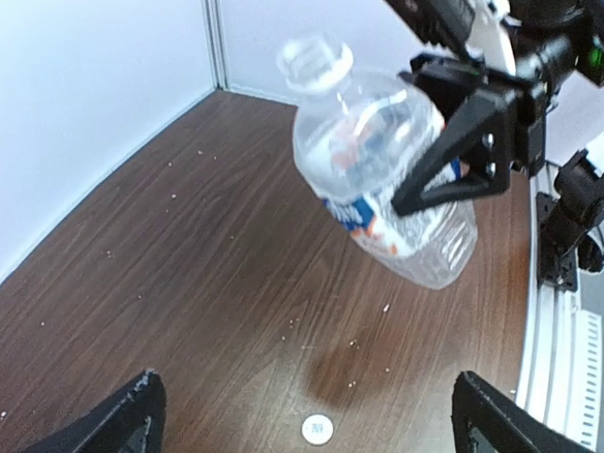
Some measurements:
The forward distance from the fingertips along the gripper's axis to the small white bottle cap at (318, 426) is 4.9 in.
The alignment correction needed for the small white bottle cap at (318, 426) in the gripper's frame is 0.4 in right and 9.0 in down.
